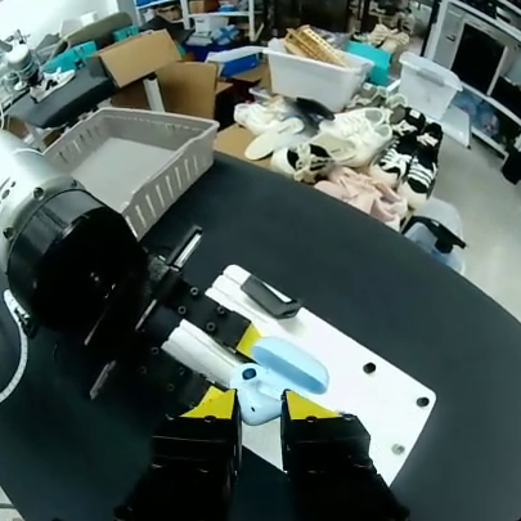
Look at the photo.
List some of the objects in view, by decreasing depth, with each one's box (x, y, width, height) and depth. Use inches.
1. white plastic bin: [264, 39, 109, 73]; 33.9 in
2. white sneaker: [234, 103, 57, 32]; 31.8 in
3. black and white sneaker: [391, 108, 35, 28]; 31.4 in
4. white sneaker: [319, 108, 73, 59]; 28.8 in
5. black and white sneaker: [369, 135, 48, 54]; 27.4 in
6. white sneaker: [270, 143, 64, 41]; 26.8 in
7. black and white sneaker: [398, 149, 39, 59]; 26.2 in
8. pink cloth: [314, 167, 94, 63]; 23.9 in
9. gray plastic crate: [45, 108, 174, 130]; 17.3 in

